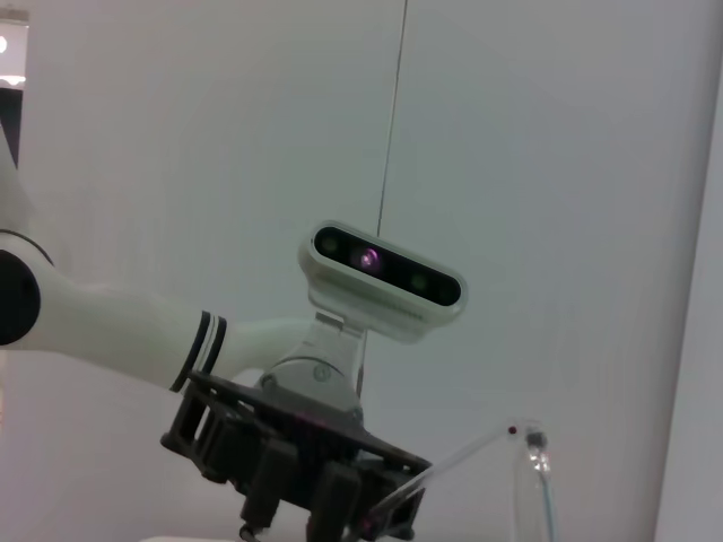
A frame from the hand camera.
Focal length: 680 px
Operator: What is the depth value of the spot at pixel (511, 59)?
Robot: 77 centimeters
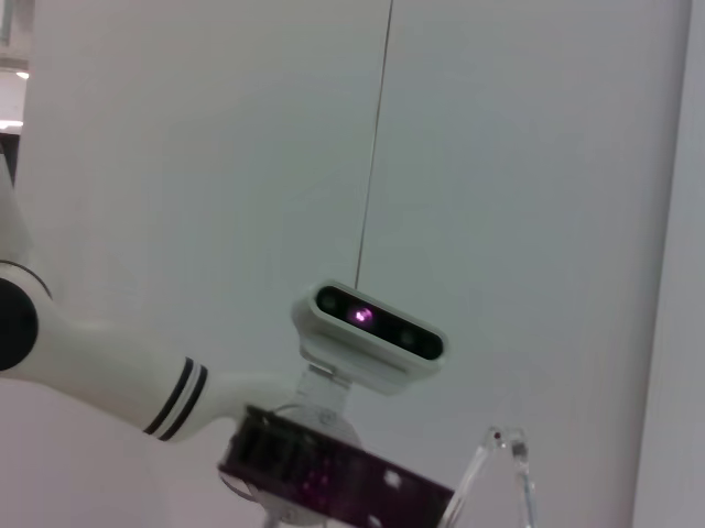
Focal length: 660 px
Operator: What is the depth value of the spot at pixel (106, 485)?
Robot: 77 centimeters
